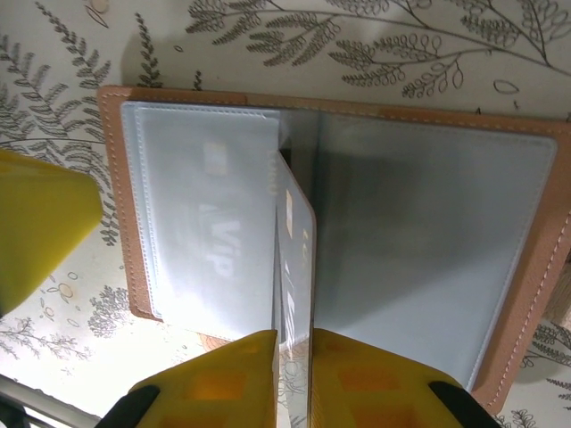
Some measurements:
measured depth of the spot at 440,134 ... 9.9 cm
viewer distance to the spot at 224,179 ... 12.0 cm
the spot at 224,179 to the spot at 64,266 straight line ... 11.8 cm
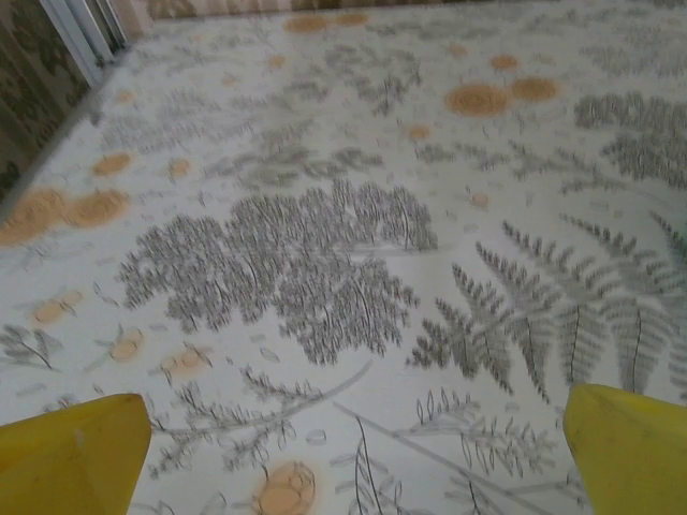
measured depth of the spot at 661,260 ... 18.6 cm
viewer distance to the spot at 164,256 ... 20.9 cm
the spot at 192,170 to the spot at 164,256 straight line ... 6.7 cm
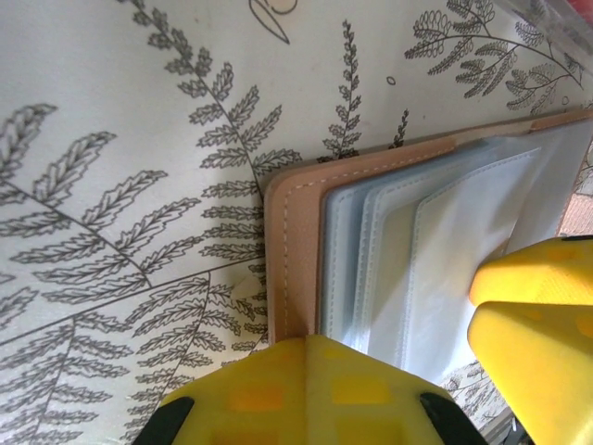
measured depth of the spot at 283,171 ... 7.5 cm
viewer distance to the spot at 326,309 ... 9.3 cm
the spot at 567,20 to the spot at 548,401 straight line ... 11.7 cm
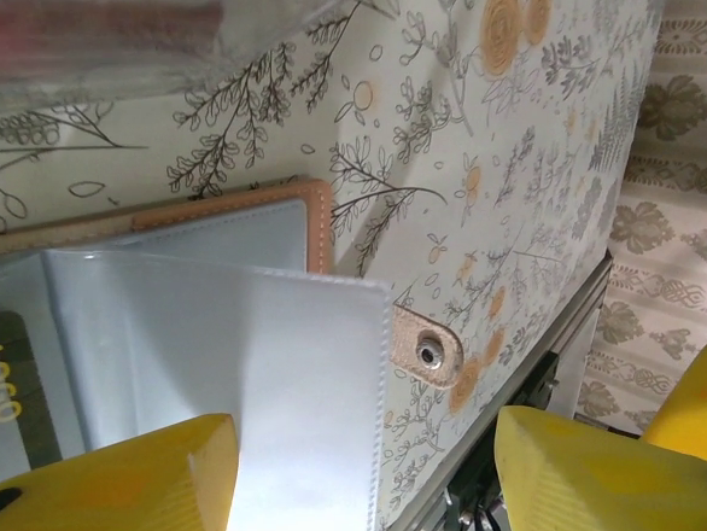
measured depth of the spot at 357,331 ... 7.7 cm
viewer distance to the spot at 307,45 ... 12.4 cm
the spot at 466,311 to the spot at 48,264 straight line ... 21.9 cm
